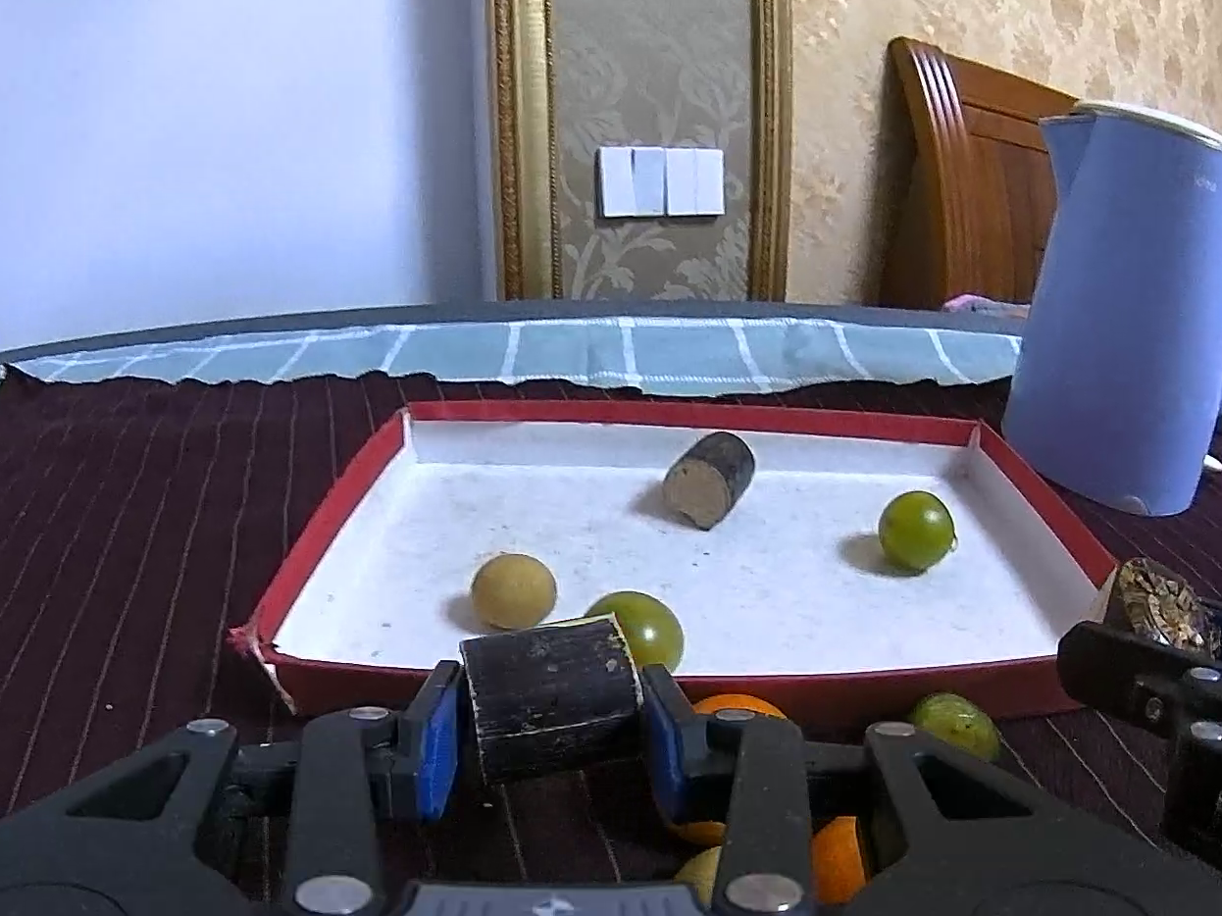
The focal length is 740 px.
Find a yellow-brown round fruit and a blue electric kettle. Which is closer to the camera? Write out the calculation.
Yellow-brown round fruit: at (511, 586), depth ≈ 25.9 cm
Blue electric kettle: at (1122, 382), depth ≈ 31.6 cm
Depths: 25.9 < 31.6
Closer to the camera: yellow-brown round fruit
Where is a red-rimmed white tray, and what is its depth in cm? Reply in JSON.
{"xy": [789, 604], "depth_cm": 27.7}
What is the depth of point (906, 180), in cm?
101.3
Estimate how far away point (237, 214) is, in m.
0.83
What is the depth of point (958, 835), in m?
0.06
